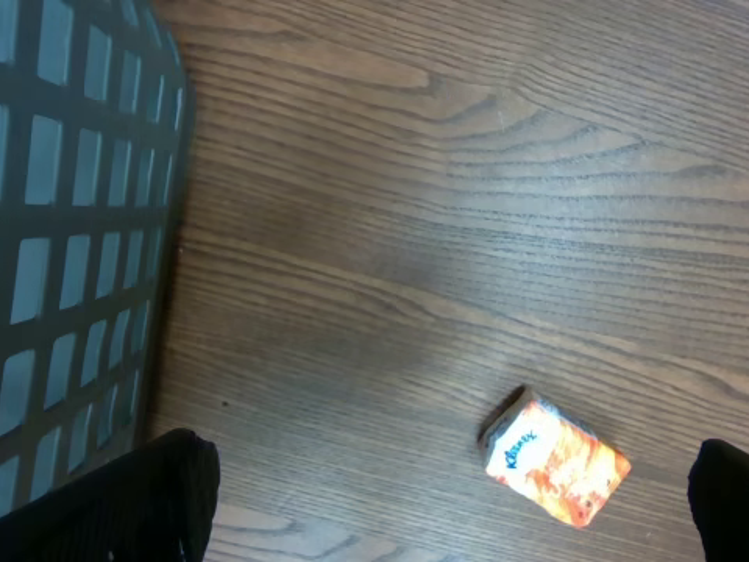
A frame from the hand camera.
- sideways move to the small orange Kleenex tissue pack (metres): 0.058 to the right
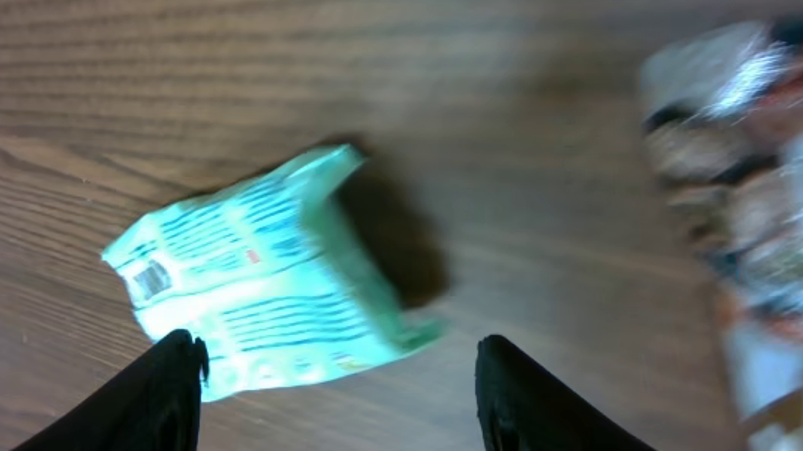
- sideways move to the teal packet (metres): 0.034 to the left
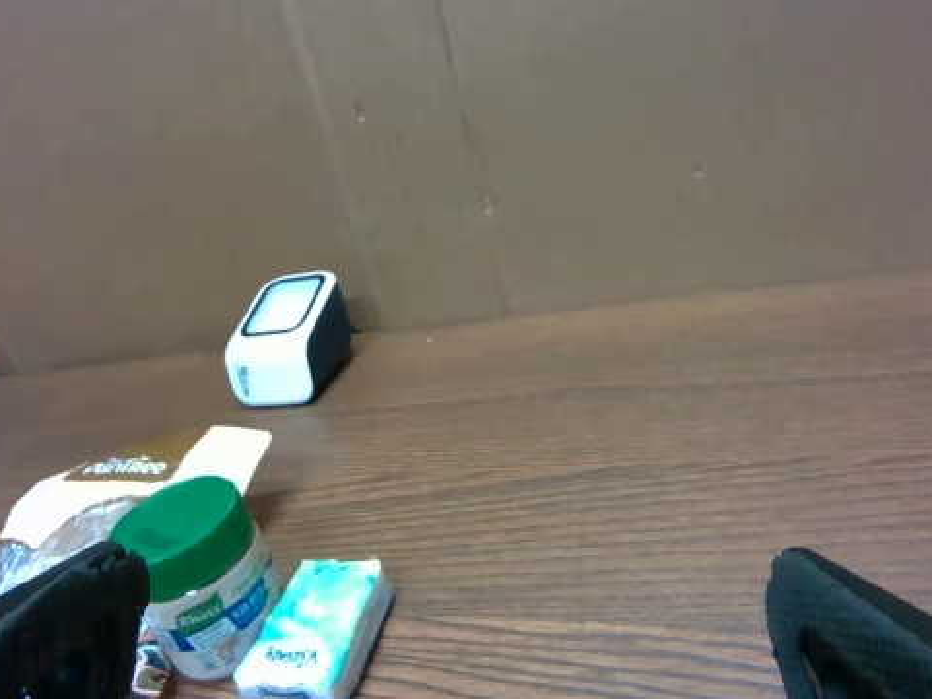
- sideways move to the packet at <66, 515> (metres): 0.235 to the left
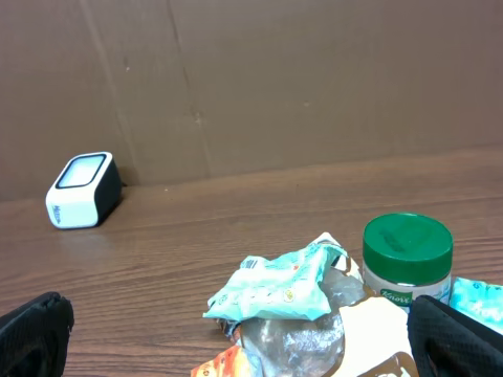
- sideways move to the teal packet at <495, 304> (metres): 0.189 to the right
